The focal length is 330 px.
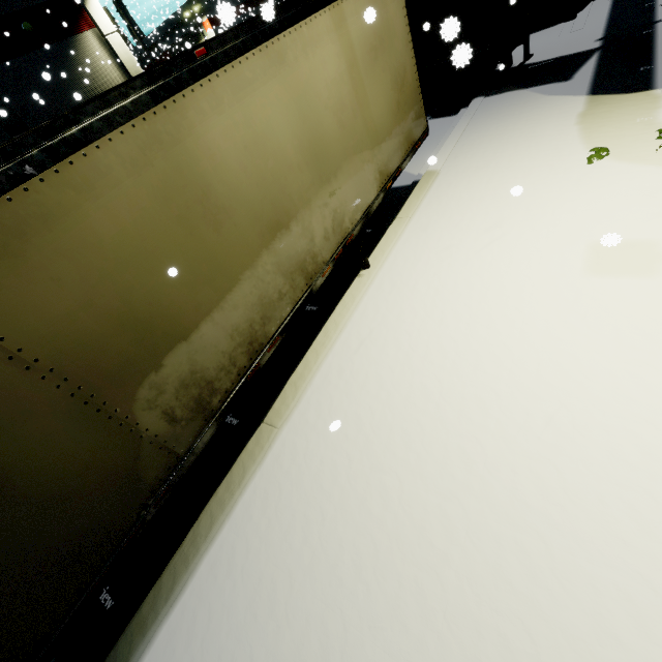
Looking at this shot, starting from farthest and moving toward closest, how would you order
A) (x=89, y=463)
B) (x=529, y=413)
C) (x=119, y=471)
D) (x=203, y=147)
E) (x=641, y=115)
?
(x=641, y=115), (x=529, y=413), (x=203, y=147), (x=119, y=471), (x=89, y=463)

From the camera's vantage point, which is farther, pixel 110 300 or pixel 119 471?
pixel 119 471

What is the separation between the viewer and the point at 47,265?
238 centimetres

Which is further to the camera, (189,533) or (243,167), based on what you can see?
(189,533)

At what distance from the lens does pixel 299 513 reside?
3.63 meters

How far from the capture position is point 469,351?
4172 millimetres

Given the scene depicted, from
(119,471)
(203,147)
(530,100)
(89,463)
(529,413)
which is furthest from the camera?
(530,100)

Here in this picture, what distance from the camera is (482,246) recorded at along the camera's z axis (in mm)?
5410

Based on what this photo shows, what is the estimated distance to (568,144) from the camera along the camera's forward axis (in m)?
6.43

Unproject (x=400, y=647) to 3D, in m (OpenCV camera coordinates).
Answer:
(0.55, 2.48, 2.60)

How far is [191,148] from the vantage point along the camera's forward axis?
3100 mm

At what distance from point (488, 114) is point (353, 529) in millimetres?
10370

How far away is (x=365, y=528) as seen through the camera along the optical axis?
129 inches

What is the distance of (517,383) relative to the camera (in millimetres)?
3646

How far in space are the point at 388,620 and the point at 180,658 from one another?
6.79ft

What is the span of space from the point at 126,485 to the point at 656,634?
4.11m

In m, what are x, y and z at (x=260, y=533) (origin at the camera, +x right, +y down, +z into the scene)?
(-0.78, 2.23, 3.66)

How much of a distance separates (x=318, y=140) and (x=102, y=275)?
322 centimetres

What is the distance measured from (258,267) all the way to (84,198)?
174cm

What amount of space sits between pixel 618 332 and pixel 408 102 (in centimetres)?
532

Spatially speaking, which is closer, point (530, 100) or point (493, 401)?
point (493, 401)

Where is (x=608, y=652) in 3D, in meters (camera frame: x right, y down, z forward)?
(1.85, 2.13, 2.20)

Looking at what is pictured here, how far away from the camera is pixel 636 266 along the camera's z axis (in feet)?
13.3
